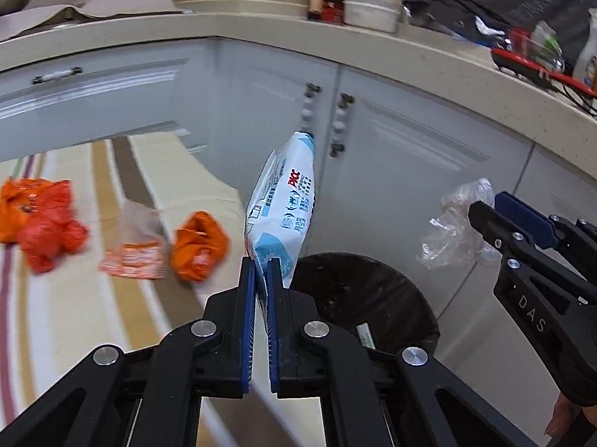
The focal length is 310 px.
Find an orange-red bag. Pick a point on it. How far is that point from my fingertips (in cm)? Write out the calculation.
Where the fingertips would meet: pixel (261, 273), depth ~ 13.1 cm
Orange-red bag: pixel (203, 244), depth ~ 23.1 cm
Forward = object depth - fingertip depth = 23.1 - 13.1 = 10.0 cm
Right of the fingertips ~ -4.4 cm
Down from the fingertips ~ 0.5 cm
Total distance = sqrt(forward**2 + right**2 + down**2) = sqrt(10.0**2 + (-4.4)**2 + 0.5**2) = 10.9 cm
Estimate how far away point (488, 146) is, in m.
0.339
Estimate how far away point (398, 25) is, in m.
0.856
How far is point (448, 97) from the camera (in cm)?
34.2
